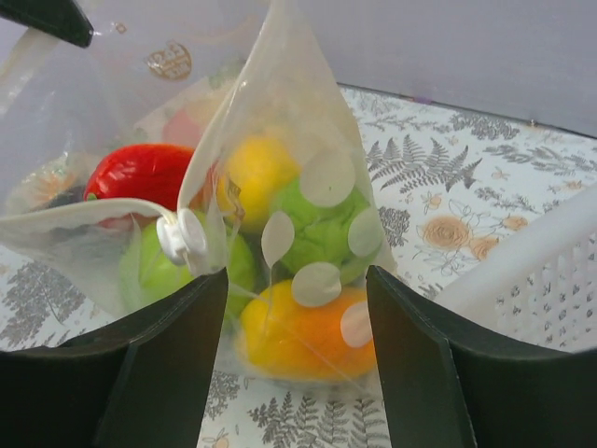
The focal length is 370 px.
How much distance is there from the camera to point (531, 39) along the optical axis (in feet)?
1.24

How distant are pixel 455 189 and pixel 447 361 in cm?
33.1

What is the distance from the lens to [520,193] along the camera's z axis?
0.34 m

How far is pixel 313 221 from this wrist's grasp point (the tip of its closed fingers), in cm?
4.8

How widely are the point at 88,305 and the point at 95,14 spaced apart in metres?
0.30

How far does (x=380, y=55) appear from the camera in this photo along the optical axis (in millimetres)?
533

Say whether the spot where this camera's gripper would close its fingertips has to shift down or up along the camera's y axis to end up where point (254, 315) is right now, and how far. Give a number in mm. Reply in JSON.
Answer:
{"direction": "down", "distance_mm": 30}

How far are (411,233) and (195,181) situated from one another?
26.0 centimetres

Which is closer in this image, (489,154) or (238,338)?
(238,338)

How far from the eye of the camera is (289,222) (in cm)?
19.0

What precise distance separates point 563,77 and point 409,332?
1.380 feet

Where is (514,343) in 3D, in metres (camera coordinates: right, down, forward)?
(0.044, 0.023, 0.074)

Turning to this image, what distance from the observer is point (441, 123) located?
0.45 m

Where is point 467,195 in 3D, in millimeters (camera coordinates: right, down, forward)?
(164, -32, 355)

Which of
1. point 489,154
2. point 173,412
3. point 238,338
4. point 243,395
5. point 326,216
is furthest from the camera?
point 489,154

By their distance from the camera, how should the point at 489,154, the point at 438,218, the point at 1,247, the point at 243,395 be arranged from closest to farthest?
the point at 243,395 → the point at 438,218 → the point at 489,154 → the point at 1,247

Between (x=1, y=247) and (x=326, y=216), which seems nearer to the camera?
(x=326, y=216)

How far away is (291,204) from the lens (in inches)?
7.41

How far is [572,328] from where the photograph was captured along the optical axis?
21.5 cm

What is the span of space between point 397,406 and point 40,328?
0.42m

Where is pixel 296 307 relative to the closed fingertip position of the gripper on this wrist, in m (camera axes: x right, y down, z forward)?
(0.000, 0.025, 0.054)

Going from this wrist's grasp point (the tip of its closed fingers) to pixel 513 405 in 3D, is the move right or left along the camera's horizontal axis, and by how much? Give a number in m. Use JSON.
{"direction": "right", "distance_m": 0.032}

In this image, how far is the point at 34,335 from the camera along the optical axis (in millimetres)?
384

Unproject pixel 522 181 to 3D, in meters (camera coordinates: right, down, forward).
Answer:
(0.215, -0.045, 0.348)

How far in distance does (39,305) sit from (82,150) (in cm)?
28.9

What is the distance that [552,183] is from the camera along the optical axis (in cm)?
33.7

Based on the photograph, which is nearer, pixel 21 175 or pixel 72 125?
pixel 21 175
